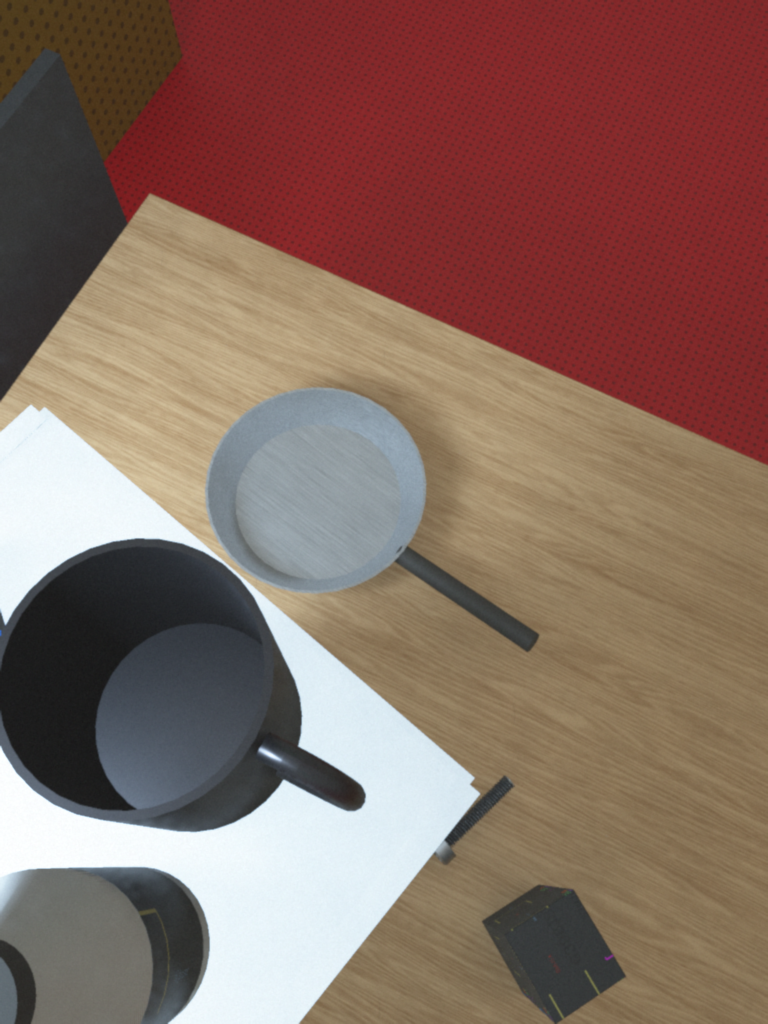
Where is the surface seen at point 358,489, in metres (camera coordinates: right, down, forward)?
(-0.029, -0.025, 1.091)

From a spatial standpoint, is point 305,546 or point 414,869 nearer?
point 414,869

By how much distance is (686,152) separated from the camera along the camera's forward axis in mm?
2073

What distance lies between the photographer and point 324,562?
106.1 centimetres

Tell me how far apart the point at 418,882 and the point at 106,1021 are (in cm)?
73.8

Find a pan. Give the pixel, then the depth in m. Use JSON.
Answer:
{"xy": [328, 499], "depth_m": 1.086}

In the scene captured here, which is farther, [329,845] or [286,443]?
[286,443]

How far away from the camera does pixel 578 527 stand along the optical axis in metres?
1.079

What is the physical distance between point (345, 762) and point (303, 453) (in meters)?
0.724

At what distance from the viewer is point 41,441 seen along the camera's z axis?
1.498 feet

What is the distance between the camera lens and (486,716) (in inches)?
39.70

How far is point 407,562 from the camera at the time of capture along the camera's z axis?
3.342 ft

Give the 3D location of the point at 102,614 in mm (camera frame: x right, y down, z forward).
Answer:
(-107, 39, 366)

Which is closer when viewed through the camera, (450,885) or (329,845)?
(329,845)

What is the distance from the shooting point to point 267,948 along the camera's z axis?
1.253 ft

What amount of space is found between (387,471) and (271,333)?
229 millimetres

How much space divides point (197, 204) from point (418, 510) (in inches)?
49.27

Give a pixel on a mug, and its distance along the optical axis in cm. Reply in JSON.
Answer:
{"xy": [153, 693], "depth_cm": 41.2}

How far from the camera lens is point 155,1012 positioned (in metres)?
0.300
